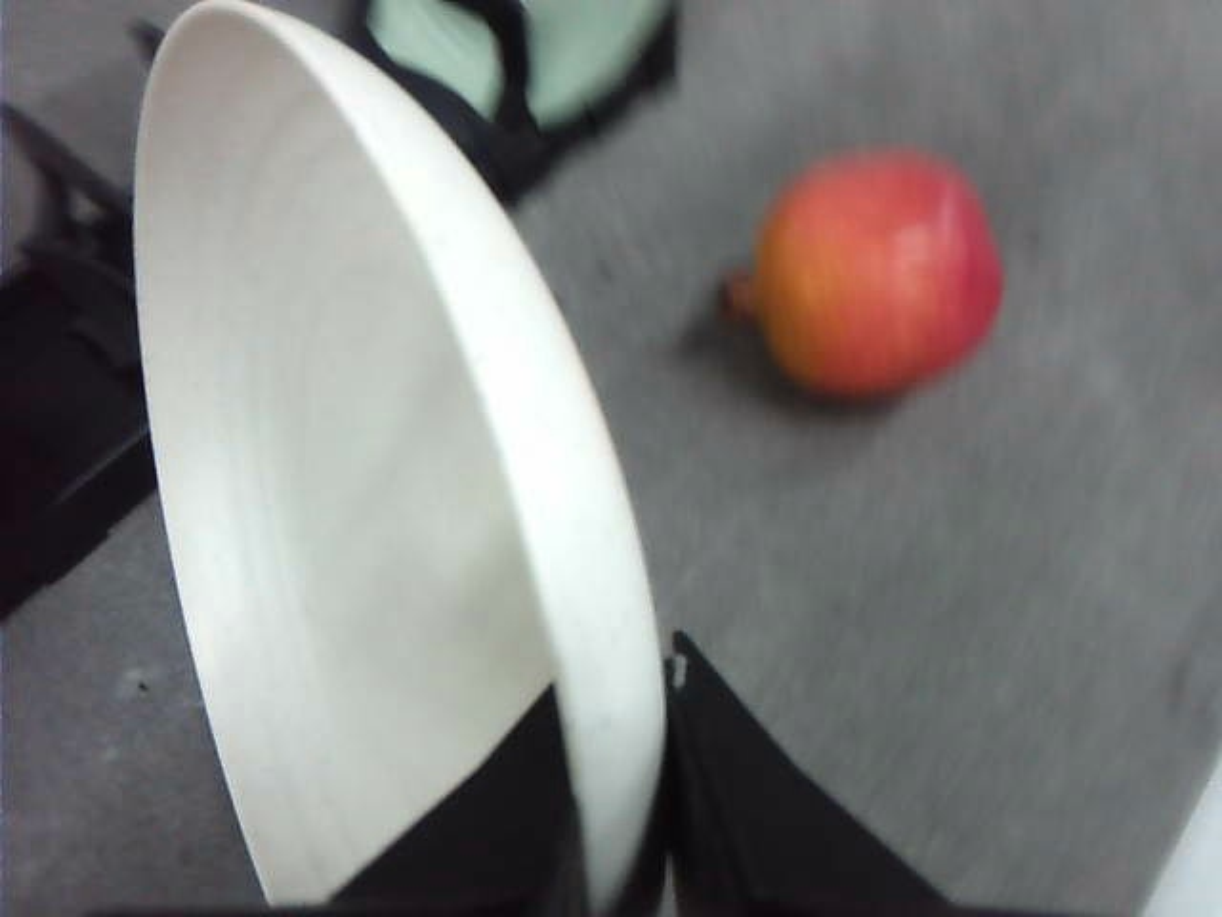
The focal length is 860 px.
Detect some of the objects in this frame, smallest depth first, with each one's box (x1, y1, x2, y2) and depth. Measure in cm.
1. red pomegranate: [727, 151, 1002, 397]; 25.8 cm
2. black plastic part: [0, 105, 155, 617]; 28.9 cm
3. black plastic part: [348, 0, 678, 203]; 35.3 cm

